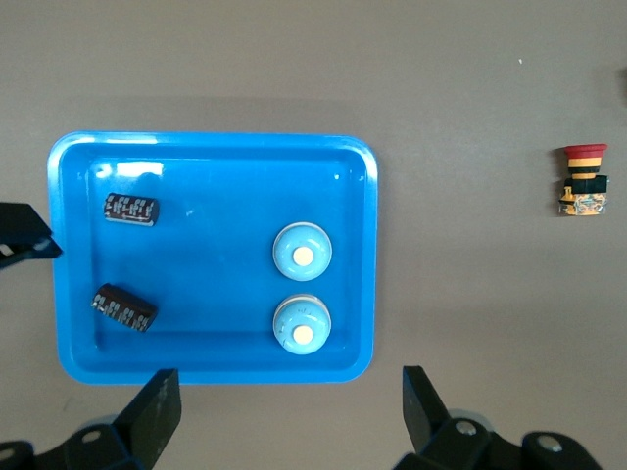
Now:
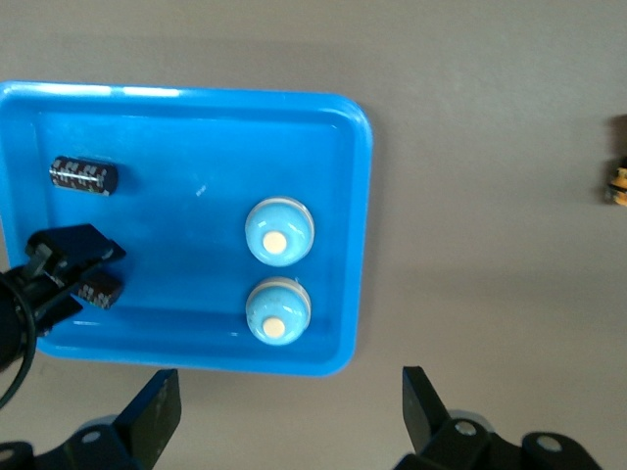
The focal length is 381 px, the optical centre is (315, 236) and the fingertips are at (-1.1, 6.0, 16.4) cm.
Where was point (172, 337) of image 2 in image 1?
[203, 355]
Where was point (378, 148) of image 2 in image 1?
[381, 178]
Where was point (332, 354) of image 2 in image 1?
[352, 361]
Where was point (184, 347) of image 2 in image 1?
[213, 363]
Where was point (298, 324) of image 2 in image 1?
[322, 333]
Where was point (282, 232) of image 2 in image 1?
[308, 247]
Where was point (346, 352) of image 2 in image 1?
[364, 359]
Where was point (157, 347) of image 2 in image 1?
[186, 365]
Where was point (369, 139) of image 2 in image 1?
[375, 168]
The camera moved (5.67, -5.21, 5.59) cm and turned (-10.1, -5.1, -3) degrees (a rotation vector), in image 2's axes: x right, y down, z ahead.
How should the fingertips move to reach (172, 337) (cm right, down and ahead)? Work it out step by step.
Same point in image 1: (203, 355)
Lens distortion: small
Without the rotation = (203, 355) rotated by (10.1, 5.1, 3) degrees = (238, 278)
Shift in x = 238 - 172 = 66 px
Pixels from centre = 238 - 315 = -77 px
Depth = (focal length * move right - pixels from centre * move ahead) / shift = (381 * 5.67 - (-77) * 5.59) / 66 = (2160.27 - (-430.43)) / 66 = 2590.7 / 66 = 39.3 cm
Right of the camera = (x - centre x) * depth / focal length = (172 - 315) * 39.3 / 381 = -14.8 cm
Down from the camera = (y - centre y) * depth / focal length = (337 - 236) * 39.3 / 381 = 10.4 cm
From the fingertips = (right, down, depth) - fingertips = (-14.8, 10.4, 39.3) - (-1.1, 6.0, 16.4) = (-13.7, 4.4, 22.9) cm
If I closed now, would that point be between the fingertips? no
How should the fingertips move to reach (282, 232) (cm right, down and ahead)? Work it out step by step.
Same point in image 1: (308, 247)
Lens distortion: small
Without the rotation = (308, 247) rotated by (10.1, 5.1, 3) degrees = (343, 180)
Shift in x = 343 - 282 = 61 px
Pixels from centre = 343 - 315 = 28 px
Depth = (focal length * move right - pixels from centre * move ahead) / shift = (381 * 5.67 - 28 * 5.59) / 61 = (2160.27 - 156.52) / 61 = 2003.75 / 61 = 32.8 cm
Right of the camera = (x - centre x) * depth / focal length = (282 - 315) * 32.8 / 381 = -2.8 cm
Down from the camera = (y - centre y) * depth / focal length = (232 - 236) * 32.8 / 381 = -0.3 cm
From the fingertips = (right, down, depth) - fingertips = (-2.8, -0.3, 32.8) - (-1.1, 6.0, 16.4) = (-1.7, -6.3, 16.4) cm
If I closed now, would that point be between the fingertips? no
